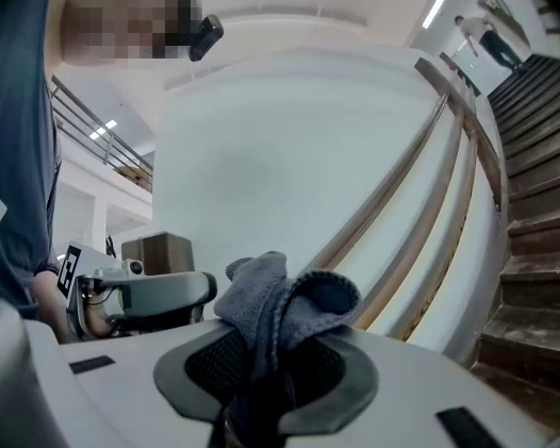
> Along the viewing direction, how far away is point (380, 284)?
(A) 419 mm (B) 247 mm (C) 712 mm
A
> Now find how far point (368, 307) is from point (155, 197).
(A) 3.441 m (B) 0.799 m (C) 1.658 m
B
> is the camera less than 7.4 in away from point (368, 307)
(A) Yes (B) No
B
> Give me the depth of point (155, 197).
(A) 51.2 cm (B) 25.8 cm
A
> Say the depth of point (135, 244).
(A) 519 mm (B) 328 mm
B
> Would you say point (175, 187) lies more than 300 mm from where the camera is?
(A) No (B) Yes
B
